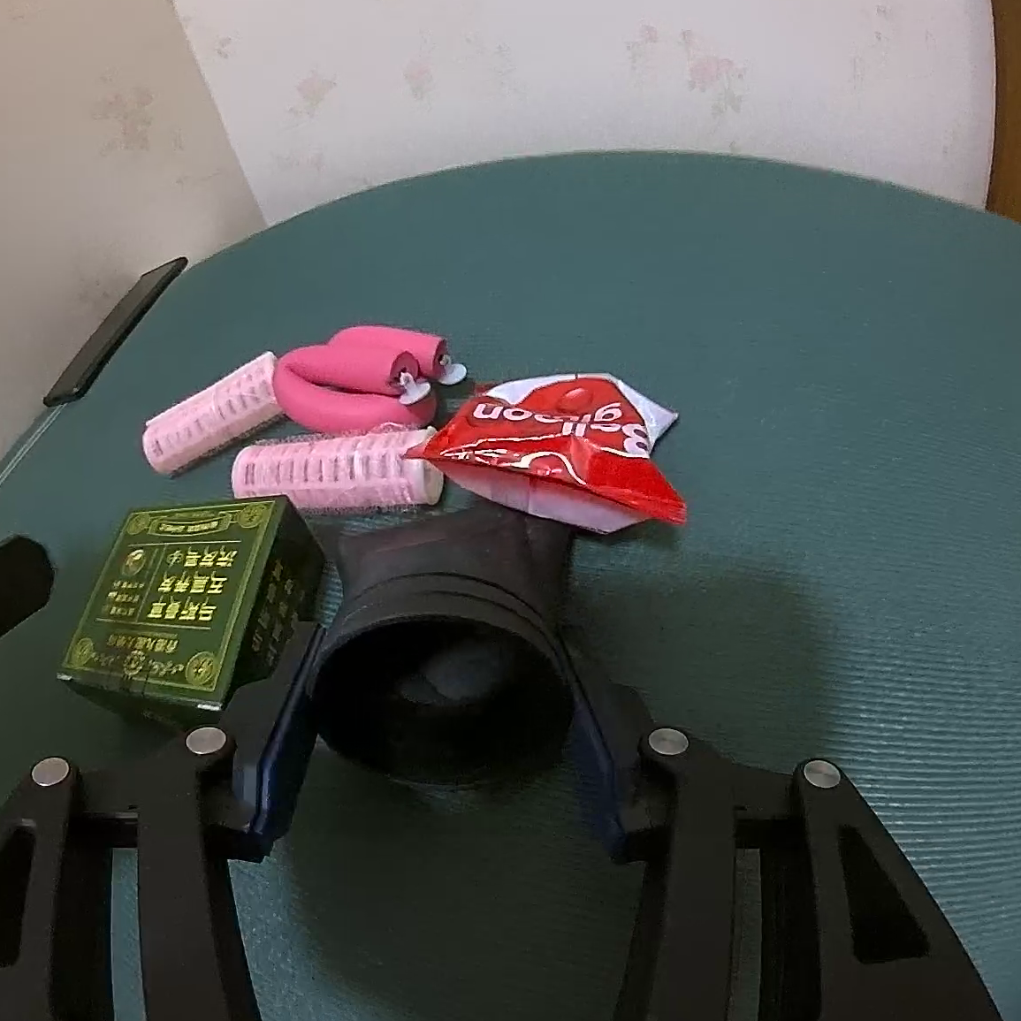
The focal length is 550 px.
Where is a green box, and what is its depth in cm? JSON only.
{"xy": [199, 598], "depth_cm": 13.1}
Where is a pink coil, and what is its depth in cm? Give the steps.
Position in the image: (355, 471)
Endpoints: (333, 437), (340, 510)
Size in the image = sqrt((340 - 333)**2 + (510 - 437)**2) = 73 px
True size ~ 2.3 cm
Distance from the camera = focal length * true size / size in the image = 550 * 2.3 / 73 = 17.3 cm
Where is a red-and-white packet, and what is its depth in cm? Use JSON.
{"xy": [562, 447], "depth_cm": 12.7}
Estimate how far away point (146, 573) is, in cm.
14.2
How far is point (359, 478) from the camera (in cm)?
16.3
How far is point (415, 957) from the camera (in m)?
0.092
